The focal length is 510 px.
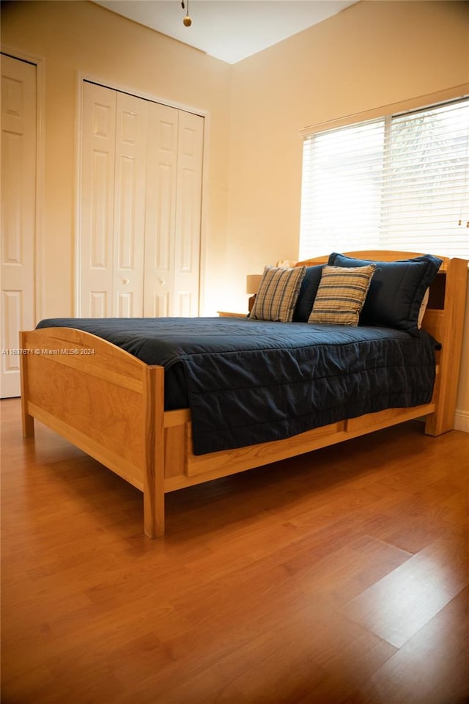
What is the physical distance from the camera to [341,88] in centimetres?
370

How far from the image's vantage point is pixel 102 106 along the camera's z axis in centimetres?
385

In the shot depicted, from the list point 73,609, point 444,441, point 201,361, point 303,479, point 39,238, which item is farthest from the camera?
point 39,238

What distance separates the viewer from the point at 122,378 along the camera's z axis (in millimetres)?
1799

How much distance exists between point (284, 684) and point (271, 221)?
373 cm

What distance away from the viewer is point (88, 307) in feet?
13.0

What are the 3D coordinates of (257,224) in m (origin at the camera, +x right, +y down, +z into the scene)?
(0.20, -1.12, 4.46)

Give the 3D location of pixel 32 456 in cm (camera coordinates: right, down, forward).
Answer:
(-97, 50, 243)

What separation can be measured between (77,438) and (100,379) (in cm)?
36

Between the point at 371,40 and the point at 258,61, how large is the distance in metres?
1.19

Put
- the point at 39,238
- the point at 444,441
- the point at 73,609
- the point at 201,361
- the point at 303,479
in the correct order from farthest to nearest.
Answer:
the point at 39,238 > the point at 444,441 > the point at 303,479 > the point at 201,361 > the point at 73,609

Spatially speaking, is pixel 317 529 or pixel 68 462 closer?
pixel 317 529

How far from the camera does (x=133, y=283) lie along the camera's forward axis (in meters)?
4.18

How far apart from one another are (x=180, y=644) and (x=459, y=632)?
694mm

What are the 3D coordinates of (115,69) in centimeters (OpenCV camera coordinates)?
(-91, -217, 389)

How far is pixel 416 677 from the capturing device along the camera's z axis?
3.63ft

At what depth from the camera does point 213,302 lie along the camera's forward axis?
4.78 m

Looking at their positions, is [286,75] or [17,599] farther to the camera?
[286,75]

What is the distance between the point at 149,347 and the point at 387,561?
1046 millimetres

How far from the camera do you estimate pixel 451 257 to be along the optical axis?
310 centimetres

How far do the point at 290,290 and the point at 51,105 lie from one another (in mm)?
2191

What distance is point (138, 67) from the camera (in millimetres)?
4016

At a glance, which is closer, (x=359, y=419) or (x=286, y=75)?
(x=359, y=419)
